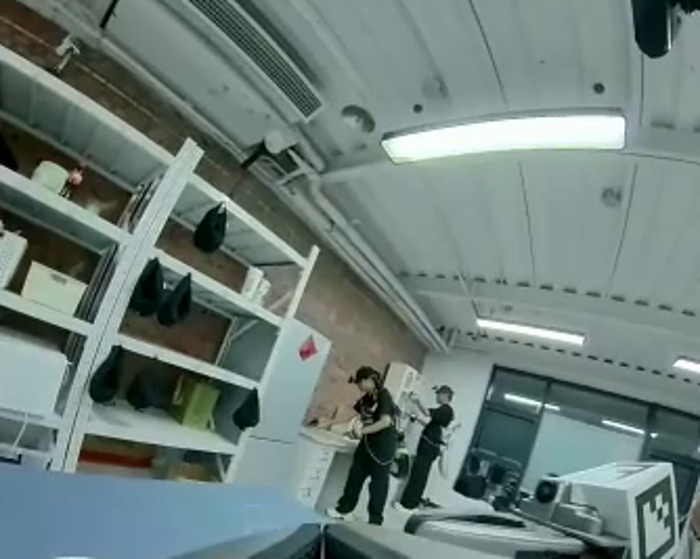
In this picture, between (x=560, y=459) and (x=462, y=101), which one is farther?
(x=560, y=459)

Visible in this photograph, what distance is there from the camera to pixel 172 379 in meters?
1.816

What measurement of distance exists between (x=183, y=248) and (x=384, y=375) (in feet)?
10.300

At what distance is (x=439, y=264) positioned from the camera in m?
3.545

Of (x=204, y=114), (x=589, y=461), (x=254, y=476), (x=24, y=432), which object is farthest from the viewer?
(x=589, y=461)

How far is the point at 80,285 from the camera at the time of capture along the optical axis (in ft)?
3.363

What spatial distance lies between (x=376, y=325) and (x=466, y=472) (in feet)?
8.917

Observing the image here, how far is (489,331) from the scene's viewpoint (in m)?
4.652

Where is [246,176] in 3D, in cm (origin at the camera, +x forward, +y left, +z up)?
(239.9, 76.8, 81.1)

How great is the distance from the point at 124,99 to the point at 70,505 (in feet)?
7.291

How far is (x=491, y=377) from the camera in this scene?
15.533ft

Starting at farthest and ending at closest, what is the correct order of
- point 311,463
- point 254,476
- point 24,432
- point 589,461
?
point 589,461 → point 311,463 → point 254,476 → point 24,432

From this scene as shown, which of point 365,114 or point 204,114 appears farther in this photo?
point 204,114

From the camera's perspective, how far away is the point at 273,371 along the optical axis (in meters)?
1.894

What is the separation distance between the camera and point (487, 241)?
285.6 cm

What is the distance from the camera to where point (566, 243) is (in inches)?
95.34

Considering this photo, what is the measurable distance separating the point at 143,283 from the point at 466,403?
4.776 meters

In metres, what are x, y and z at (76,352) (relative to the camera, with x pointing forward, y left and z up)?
(1.218, 1.358, -0.286)

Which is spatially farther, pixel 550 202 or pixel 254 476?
pixel 550 202

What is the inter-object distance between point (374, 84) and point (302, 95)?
424 mm

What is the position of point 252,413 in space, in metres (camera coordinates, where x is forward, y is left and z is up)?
(1.637, 0.559, -0.754)

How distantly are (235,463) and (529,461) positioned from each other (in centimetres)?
436.5

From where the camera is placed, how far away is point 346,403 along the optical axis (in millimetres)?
3557
